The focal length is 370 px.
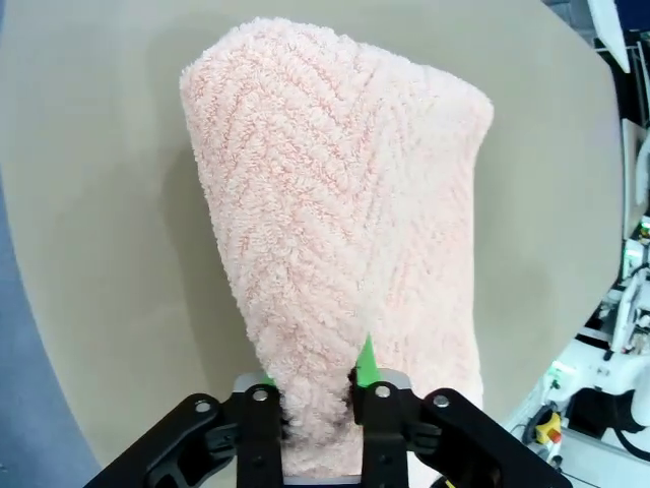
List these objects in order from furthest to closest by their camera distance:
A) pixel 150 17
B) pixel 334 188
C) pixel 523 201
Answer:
pixel 523 201, pixel 150 17, pixel 334 188

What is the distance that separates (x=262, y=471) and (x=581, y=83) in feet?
2.46

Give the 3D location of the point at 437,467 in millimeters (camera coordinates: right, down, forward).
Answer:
(34, 65, 93)

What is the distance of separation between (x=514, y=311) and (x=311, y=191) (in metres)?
0.39

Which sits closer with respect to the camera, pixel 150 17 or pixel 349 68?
pixel 349 68

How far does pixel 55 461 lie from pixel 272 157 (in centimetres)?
20.7

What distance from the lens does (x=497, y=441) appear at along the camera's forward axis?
0.260 ft

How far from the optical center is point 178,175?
17.6 cm

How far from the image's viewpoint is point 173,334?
0.18 meters

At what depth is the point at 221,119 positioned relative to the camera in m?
0.10

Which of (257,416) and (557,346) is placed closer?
(257,416)

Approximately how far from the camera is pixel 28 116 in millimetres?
126

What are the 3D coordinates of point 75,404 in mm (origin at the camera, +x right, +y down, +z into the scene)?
(-134, 83, 154)

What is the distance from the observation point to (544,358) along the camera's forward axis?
505 millimetres

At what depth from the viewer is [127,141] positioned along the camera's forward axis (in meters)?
0.16

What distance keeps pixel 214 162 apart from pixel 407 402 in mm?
90

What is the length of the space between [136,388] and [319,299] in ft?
0.45

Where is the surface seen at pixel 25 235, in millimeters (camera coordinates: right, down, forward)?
(-141, -7, 134)

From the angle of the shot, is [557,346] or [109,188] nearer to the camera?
[109,188]

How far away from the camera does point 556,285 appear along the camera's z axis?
486 millimetres

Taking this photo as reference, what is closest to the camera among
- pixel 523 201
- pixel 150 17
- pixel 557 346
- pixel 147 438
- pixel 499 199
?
pixel 147 438

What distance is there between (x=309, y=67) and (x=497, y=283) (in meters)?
0.34

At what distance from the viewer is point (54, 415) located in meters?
0.14
